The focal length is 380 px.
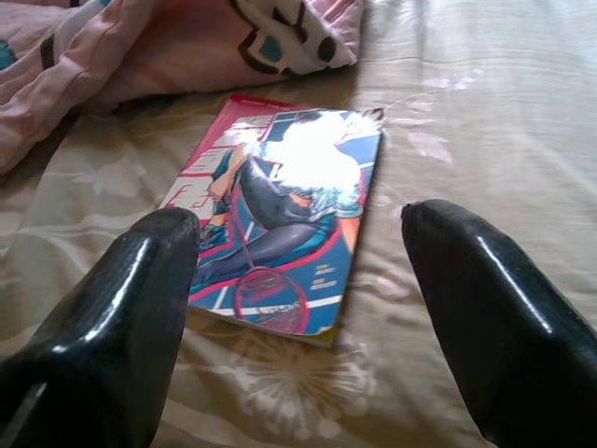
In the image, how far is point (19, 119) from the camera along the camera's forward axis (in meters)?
0.301

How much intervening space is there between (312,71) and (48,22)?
0.820 feet

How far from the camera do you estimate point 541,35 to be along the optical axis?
1.357 feet

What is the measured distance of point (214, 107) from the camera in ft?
1.162

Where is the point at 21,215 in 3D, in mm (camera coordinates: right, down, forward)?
(-213, -3, 287)

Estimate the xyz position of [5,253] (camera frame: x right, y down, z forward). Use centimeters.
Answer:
(-21.0, 2.4, 26.7)

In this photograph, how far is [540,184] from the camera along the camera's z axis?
28.9 cm

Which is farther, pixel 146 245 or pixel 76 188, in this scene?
pixel 76 188

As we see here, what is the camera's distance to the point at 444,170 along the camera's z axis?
0.999ft

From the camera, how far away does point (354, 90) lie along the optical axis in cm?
36.8

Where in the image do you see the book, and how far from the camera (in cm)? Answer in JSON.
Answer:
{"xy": [279, 197], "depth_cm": 28.2}

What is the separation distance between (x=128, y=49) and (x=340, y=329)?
299 millimetres

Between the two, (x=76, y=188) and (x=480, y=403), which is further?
(x=76, y=188)

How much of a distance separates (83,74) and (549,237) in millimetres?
382

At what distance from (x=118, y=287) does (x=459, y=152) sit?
31.2 centimetres

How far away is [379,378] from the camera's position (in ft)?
0.720

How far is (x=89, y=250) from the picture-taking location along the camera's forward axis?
0.266m

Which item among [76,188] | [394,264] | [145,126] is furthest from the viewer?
[145,126]
